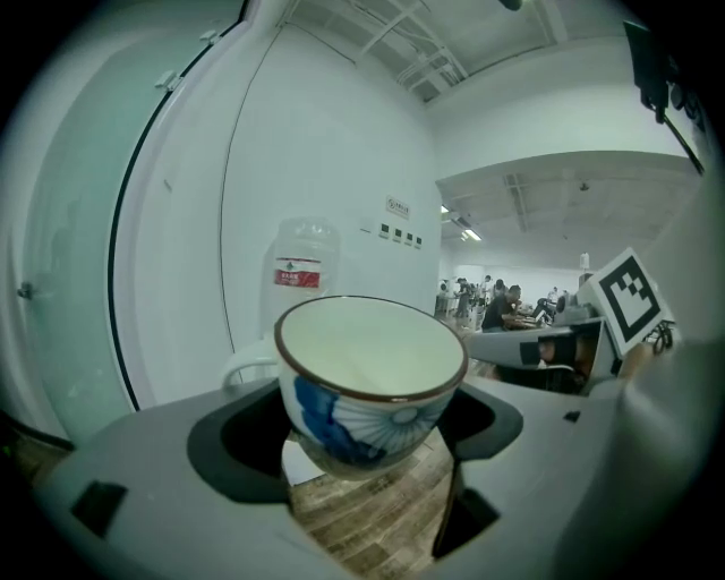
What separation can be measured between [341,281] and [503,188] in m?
4.458

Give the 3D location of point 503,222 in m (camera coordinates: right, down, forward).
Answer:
(4.952, -2.394, 4.786)

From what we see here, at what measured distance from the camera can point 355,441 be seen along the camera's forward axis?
2.73 inches

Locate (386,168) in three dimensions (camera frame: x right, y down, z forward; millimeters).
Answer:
(168, -852, 1036)

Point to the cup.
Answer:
(369, 381)

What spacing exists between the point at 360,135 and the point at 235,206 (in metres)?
0.880

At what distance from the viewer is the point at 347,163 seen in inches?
33.30

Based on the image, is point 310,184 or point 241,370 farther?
point 310,184

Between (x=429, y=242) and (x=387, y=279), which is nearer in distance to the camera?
(x=387, y=279)

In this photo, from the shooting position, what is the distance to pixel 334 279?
64.3 cm

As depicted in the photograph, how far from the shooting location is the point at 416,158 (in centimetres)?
122.5

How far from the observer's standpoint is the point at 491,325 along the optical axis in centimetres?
232.5

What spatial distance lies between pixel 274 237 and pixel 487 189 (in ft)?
15.054

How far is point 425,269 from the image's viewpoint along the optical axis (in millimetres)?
1447

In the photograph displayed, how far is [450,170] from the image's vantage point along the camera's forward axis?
1321 mm

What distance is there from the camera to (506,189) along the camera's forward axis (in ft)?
9.457

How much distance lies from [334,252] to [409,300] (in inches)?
35.47

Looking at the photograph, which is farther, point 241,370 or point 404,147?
point 404,147
